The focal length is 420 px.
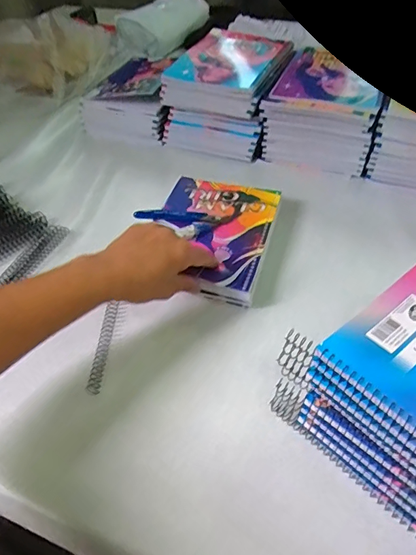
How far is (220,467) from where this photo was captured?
1.161 ft

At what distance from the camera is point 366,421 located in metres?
0.305

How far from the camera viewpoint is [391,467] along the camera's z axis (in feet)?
1.001

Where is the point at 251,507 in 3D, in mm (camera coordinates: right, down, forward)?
(34, 182, 334)

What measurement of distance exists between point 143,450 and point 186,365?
92 mm

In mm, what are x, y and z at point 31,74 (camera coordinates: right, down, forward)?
(-328, -378, 787)

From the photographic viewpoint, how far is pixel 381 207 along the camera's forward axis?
1.987 feet

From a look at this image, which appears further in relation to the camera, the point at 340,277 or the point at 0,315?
the point at 340,277

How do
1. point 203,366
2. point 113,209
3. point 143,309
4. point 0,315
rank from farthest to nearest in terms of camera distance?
point 113,209 > point 143,309 > point 203,366 > point 0,315

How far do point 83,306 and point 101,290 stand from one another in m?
0.020

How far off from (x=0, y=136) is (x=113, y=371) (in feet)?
1.848

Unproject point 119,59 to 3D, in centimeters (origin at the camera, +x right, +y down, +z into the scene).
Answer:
(-18.7, -45.9, 89.1)

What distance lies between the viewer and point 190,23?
0.976m

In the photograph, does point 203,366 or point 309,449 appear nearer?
point 309,449

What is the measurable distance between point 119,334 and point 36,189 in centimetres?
31.2

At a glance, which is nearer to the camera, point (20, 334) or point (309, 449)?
point (20, 334)

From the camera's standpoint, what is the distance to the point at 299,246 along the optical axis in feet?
1.785

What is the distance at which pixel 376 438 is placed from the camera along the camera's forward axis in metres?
0.305

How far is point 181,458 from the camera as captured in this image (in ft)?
1.179

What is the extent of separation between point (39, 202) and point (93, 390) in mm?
329

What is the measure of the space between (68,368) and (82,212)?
0.862 ft

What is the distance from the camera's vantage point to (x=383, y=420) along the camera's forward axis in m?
0.293

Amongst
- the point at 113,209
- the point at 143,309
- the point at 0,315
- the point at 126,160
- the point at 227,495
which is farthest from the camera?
the point at 126,160
